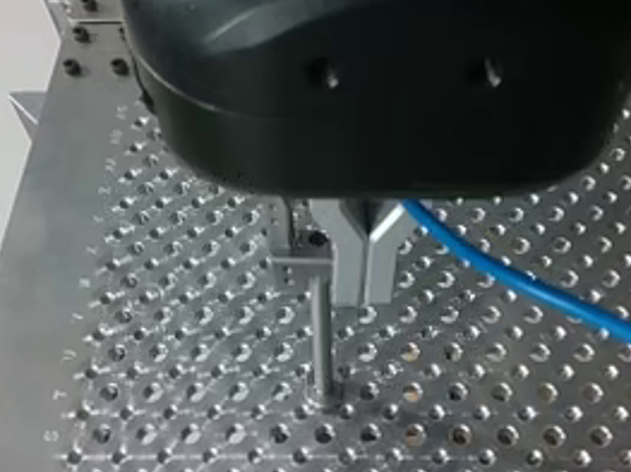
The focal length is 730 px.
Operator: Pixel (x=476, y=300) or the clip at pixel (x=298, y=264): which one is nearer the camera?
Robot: the clip at pixel (x=298, y=264)
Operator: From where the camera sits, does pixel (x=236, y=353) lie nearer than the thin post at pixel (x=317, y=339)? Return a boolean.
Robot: false
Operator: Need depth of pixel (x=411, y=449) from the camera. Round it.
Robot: 13 in
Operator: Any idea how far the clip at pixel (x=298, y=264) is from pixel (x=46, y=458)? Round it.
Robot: 7 in
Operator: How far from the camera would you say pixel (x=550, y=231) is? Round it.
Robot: 15 in
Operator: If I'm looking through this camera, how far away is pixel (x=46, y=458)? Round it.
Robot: 13 in
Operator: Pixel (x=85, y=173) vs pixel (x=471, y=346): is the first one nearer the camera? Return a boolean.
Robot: false
